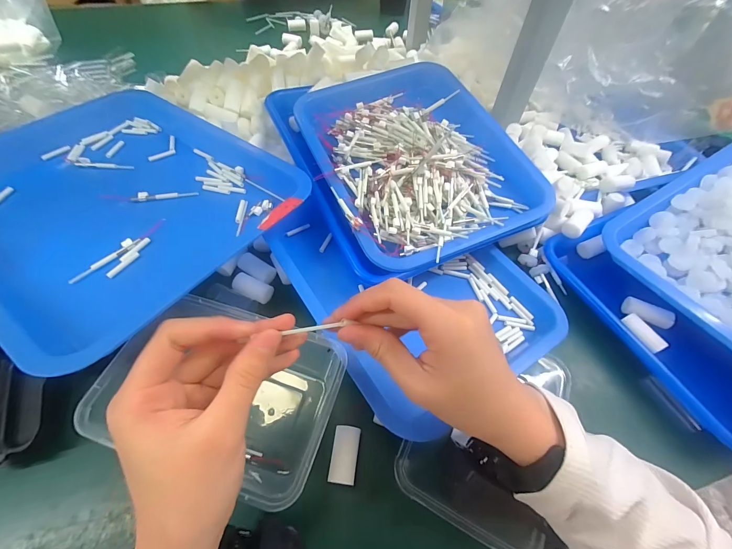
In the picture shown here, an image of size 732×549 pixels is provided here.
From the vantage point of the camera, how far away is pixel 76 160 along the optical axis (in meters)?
0.363

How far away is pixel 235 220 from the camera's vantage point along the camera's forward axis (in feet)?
1.056

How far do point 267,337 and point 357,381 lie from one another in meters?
0.099

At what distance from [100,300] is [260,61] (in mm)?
383

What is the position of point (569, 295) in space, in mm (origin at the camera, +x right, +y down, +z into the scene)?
(229, 23, 355)

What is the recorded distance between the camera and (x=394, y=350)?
0.609 ft

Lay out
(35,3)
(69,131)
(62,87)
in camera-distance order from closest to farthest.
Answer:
(69,131), (62,87), (35,3)

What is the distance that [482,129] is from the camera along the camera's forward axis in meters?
0.402

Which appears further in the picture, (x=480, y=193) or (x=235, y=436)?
(x=480, y=193)

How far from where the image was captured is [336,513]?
23.8cm

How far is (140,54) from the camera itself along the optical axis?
2.757 feet

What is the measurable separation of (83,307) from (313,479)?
0.744 feet

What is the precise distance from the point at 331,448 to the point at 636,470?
0.208 meters

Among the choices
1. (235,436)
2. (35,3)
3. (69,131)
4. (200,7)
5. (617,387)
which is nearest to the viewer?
(235,436)

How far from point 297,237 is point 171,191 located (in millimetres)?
141

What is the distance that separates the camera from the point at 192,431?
0.148 m

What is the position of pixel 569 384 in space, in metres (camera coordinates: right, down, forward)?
(0.193, 0.104, 0.300)

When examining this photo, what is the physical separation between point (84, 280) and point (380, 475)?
0.298 meters

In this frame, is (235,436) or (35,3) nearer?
(235,436)

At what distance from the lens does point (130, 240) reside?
0.974 ft

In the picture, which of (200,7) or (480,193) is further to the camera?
(200,7)

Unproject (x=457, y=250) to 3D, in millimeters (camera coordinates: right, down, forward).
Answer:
(93, -25, 321)

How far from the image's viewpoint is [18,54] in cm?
56.3
